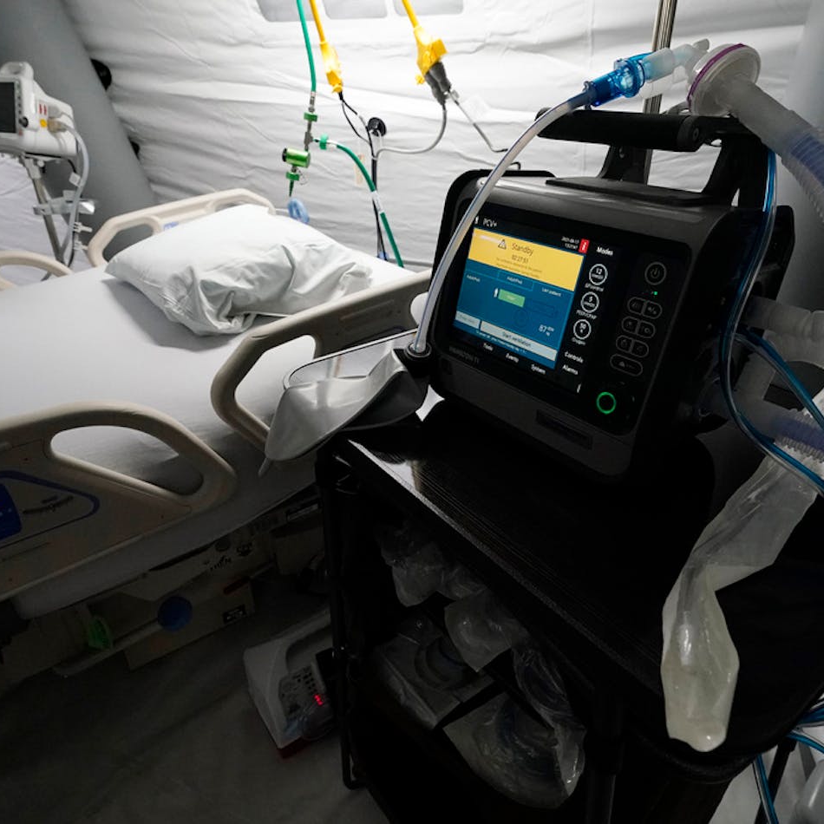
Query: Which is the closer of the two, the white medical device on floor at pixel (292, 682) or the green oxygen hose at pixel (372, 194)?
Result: the white medical device on floor
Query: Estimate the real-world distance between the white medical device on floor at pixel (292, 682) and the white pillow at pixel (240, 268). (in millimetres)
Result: around 760 millimetres
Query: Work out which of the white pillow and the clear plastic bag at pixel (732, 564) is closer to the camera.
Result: the clear plastic bag
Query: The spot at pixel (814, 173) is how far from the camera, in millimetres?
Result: around 475 millimetres
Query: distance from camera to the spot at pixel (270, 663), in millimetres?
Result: around 1196 millimetres
